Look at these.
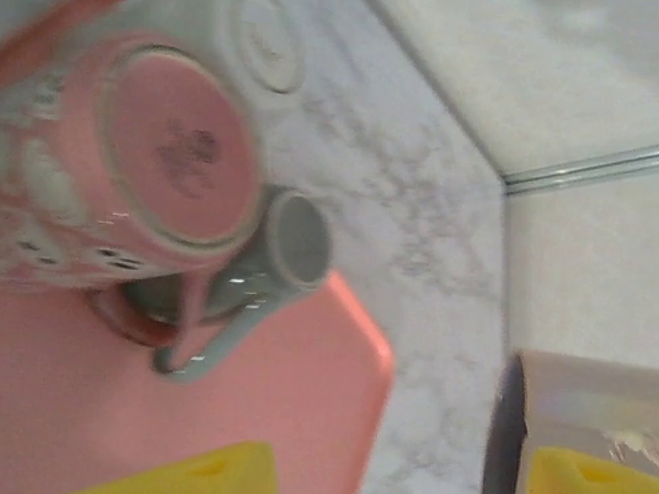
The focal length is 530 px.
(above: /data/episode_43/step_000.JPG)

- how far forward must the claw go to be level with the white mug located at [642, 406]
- 7.5 cm.
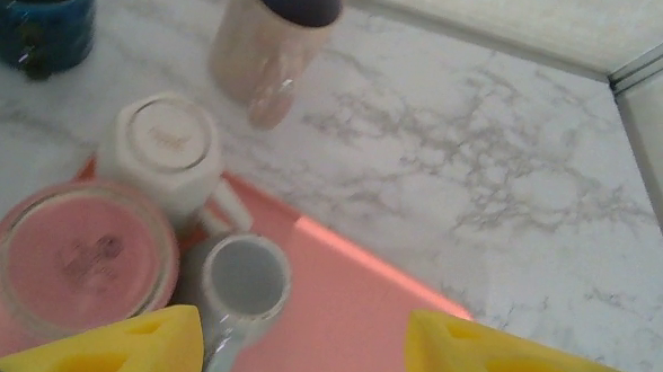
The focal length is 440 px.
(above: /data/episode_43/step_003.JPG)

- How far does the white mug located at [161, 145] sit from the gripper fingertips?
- 18.4 cm.
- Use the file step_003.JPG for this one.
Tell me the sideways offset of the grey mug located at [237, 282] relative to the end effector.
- 3.9 cm left.
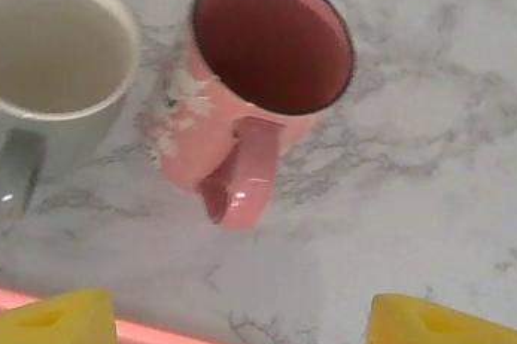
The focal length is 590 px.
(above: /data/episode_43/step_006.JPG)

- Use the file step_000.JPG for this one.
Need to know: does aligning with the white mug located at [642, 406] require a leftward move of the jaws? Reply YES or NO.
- NO.
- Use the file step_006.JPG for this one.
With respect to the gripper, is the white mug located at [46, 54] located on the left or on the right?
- Left.
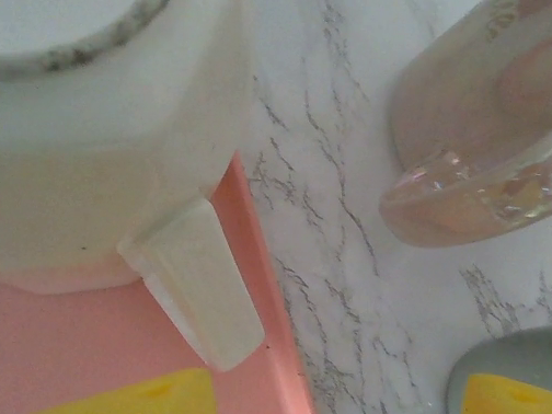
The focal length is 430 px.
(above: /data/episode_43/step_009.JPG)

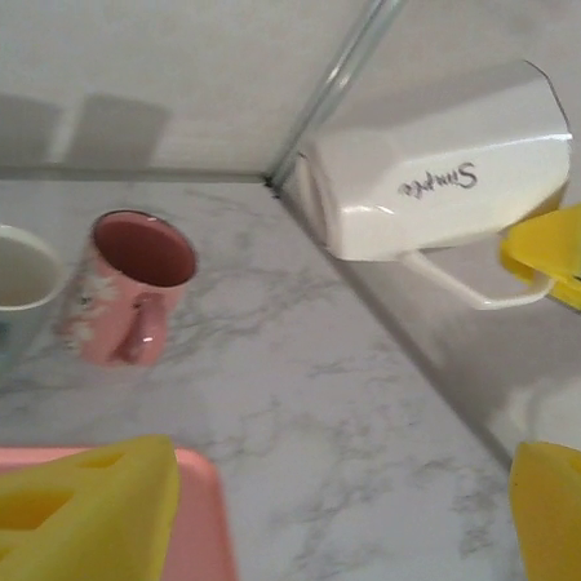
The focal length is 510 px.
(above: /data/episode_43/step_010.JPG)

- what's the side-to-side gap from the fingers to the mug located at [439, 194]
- 3.9 cm right.
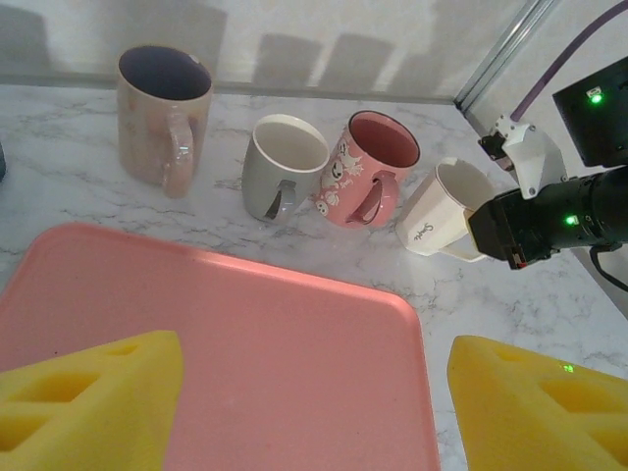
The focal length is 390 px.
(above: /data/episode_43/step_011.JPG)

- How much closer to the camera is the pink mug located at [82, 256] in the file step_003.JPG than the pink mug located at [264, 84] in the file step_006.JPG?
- 12.6 cm.
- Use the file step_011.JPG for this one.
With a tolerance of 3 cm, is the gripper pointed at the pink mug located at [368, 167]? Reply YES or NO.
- NO.
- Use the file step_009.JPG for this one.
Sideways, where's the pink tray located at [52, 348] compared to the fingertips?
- 9.0 cm left.
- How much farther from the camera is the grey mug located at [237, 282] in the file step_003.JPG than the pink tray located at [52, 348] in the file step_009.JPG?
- 11.7 cm.
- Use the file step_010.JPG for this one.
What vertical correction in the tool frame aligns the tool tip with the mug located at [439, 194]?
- 0.8 cm up.
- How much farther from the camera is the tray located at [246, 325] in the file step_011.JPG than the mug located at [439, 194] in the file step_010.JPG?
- 14.3 cm.
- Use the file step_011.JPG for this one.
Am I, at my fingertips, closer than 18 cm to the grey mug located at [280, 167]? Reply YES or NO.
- NO.
